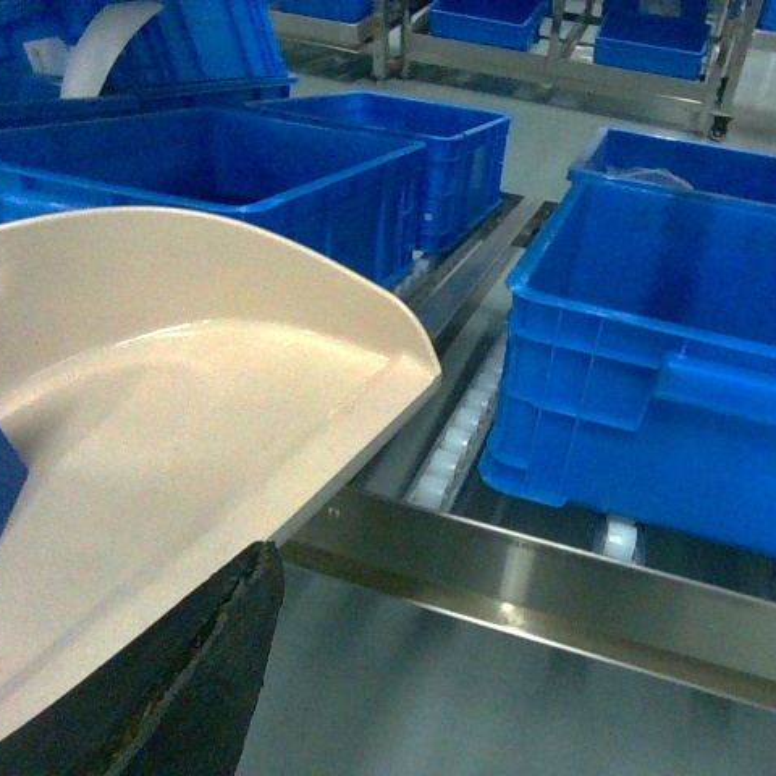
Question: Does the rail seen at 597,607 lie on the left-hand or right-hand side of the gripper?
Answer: right

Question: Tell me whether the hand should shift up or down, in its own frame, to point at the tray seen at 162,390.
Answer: down

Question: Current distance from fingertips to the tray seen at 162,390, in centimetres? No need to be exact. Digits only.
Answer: 23

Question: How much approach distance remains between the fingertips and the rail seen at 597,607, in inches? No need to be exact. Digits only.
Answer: 9

